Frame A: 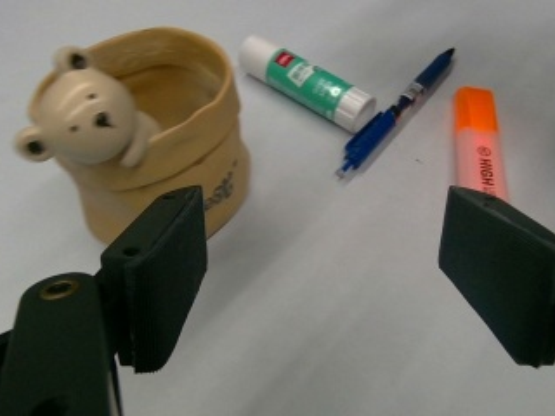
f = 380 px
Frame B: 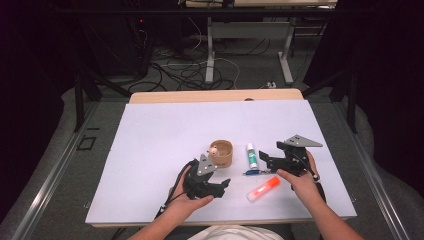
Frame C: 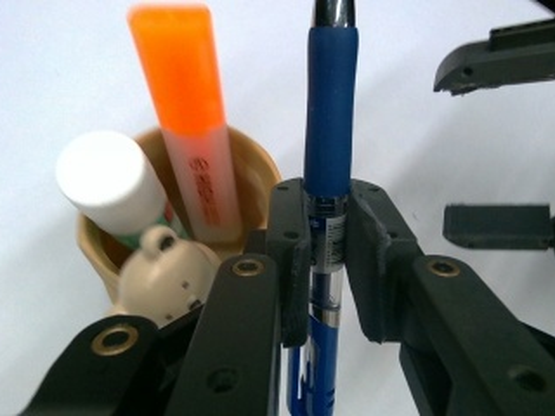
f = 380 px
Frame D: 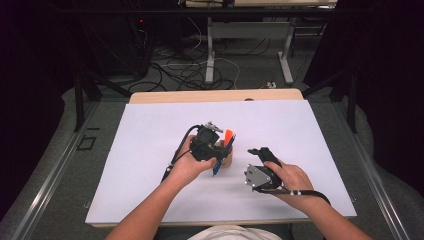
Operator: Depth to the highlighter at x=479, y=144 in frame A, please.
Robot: 21.0 cm
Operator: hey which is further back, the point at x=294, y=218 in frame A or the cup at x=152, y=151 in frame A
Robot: the point at x=294, y=218 in frame A
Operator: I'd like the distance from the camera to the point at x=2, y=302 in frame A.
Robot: 18.3 cm
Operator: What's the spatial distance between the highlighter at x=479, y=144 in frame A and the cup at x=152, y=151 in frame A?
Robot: 17.9 cm
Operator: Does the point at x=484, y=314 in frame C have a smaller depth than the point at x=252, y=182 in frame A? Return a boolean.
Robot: true
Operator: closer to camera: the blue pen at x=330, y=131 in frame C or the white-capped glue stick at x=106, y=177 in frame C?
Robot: the blue pen
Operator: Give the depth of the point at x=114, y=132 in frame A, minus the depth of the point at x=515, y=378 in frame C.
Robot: 6.6 cm
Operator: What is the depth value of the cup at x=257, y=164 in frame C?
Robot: 16.0 cm
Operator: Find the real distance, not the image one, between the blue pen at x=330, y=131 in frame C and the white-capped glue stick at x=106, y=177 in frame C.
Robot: 6.8 cm
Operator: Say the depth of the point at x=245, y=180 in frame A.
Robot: 19.7 cm
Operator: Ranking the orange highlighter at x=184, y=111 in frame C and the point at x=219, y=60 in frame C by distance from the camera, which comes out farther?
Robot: the point at x=219, y=60 in frame C
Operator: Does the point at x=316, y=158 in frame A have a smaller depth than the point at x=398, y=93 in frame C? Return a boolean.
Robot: true
